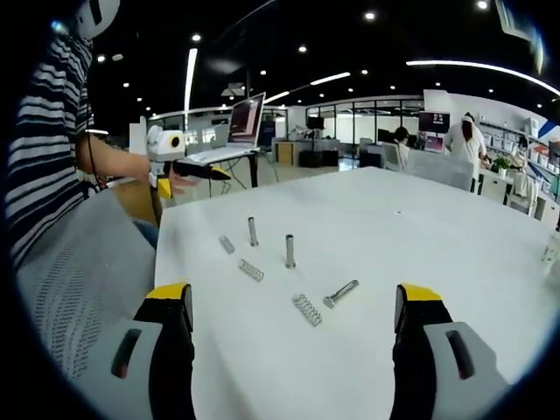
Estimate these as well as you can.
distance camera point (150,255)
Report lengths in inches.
around 12.0 inches

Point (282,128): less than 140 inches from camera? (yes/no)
no

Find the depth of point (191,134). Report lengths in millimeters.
around 4717 millimeters

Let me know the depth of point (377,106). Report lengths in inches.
around 171.8 inches

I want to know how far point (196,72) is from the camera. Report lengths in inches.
around 119.6 inches

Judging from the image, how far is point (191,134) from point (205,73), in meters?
around 2.055 meters

